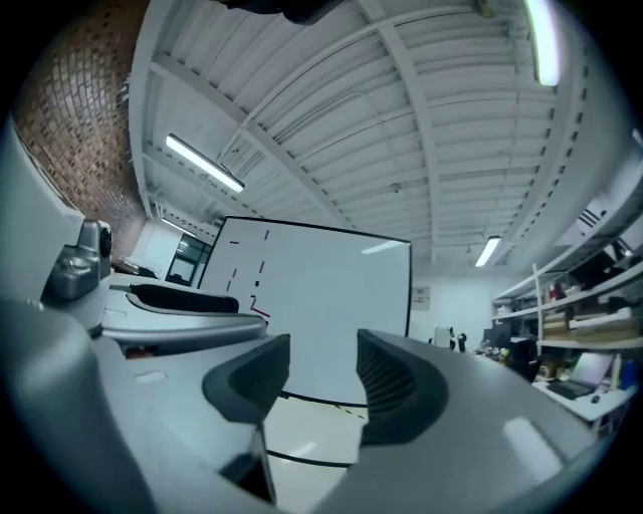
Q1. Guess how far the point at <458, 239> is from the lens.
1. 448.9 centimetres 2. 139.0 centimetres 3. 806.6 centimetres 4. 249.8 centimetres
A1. 4

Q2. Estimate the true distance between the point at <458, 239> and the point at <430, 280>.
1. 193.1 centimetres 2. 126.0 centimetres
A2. 2

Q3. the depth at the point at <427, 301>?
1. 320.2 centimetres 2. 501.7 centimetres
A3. 1

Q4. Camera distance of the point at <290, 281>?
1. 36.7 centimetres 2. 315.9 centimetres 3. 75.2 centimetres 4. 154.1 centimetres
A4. 3

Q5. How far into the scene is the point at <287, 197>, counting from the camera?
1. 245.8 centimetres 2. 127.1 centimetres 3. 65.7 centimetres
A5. 1

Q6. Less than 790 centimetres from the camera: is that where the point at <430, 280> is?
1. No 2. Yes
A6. 2

